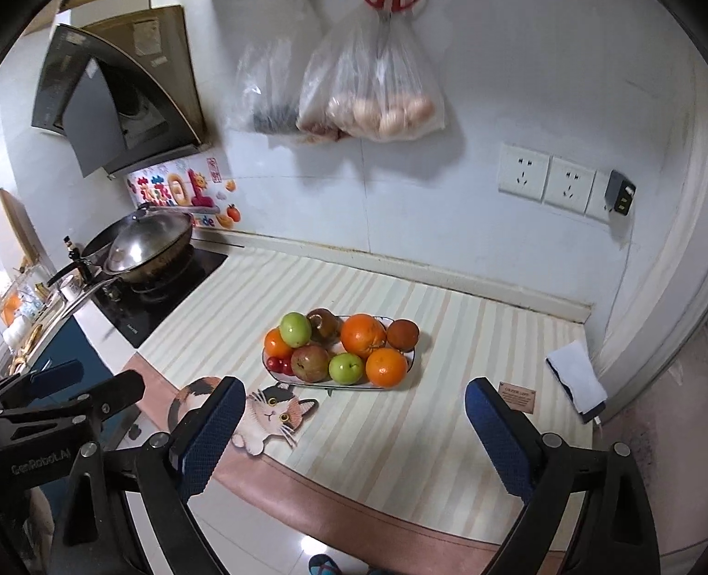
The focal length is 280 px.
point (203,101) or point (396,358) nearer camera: point (396,358)
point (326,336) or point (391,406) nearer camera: point (391,406)
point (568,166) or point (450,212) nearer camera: point (568,166)
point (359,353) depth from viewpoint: 454 mm
